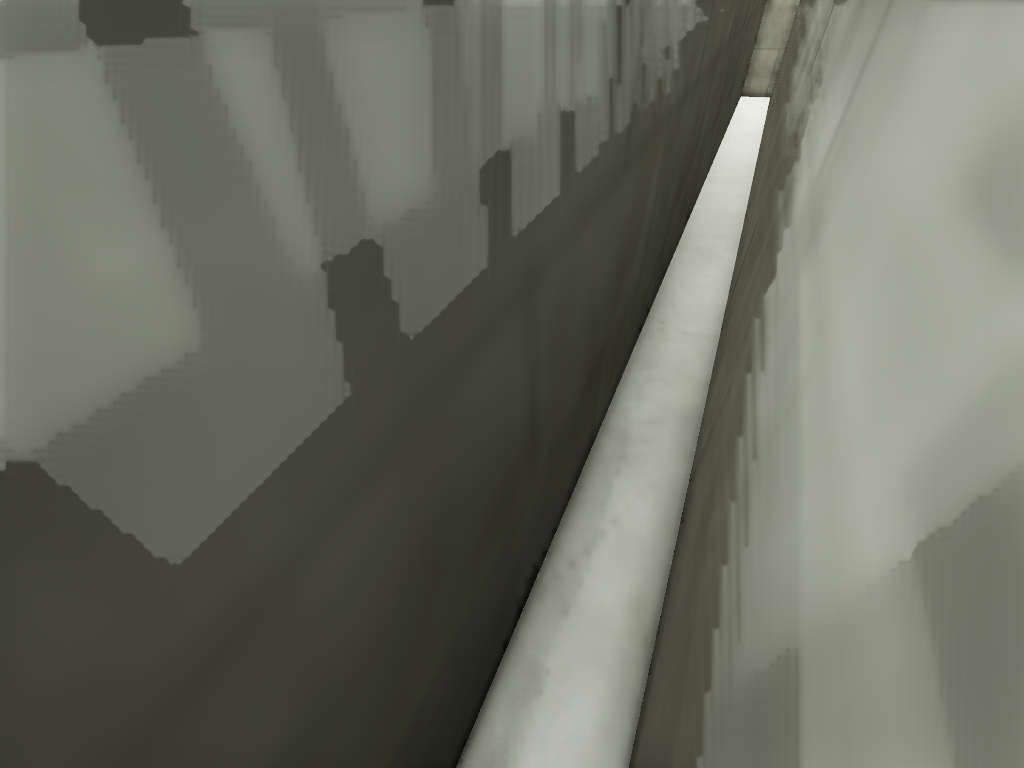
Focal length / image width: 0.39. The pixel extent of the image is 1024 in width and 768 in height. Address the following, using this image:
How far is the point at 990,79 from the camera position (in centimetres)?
12.0

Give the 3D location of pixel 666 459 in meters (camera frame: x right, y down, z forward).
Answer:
(0.239, 0.117, 0.667)

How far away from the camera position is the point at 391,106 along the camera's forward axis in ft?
0.399

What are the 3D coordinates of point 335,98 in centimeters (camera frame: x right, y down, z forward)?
(-4.3, -6.9, 10.5)

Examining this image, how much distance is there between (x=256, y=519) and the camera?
117mm

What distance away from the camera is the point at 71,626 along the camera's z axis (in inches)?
3.28

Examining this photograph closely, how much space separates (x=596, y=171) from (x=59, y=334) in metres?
0.317

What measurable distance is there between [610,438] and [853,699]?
607mm

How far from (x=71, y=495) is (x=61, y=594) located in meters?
0.020

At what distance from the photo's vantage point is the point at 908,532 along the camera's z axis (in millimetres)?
98

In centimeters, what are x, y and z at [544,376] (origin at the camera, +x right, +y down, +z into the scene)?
(2.5, -0.6, 33.5)

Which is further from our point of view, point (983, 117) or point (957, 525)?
point (983, 117)

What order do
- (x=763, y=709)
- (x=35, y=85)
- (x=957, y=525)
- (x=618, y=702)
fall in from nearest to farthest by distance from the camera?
(x=35, y=85)
(x=957, y=525)
(x=763, y=709)
(x=618, y=702)

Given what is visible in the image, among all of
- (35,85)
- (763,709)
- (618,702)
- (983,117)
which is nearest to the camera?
(35,85)

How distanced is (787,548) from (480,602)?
0.243 meters

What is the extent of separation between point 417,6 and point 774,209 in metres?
0.587

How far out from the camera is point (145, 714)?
103mm

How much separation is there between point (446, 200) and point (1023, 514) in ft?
0.538

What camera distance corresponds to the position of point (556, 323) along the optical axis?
32.6cm

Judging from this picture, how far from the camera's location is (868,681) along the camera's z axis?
9.7 centimetres

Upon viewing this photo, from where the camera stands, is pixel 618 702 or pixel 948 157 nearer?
pixel 948 157

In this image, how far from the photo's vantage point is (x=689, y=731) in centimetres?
23.4

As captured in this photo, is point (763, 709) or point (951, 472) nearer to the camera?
point (951, 472)
